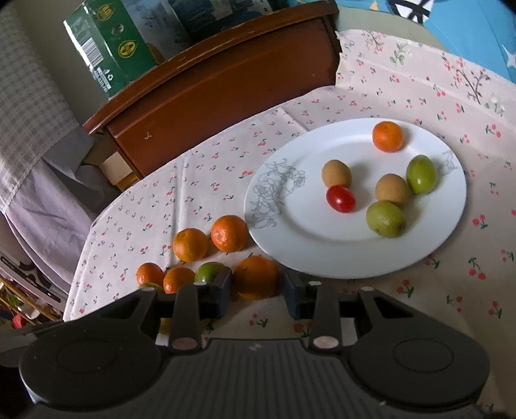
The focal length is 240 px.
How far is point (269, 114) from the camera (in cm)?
38.6
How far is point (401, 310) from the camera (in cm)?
6.6
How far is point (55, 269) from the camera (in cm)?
50.6
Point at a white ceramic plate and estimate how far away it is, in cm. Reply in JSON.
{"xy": [310, 238], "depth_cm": 17.9}
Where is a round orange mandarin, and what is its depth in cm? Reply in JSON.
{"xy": [255, 277], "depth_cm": 14.1}
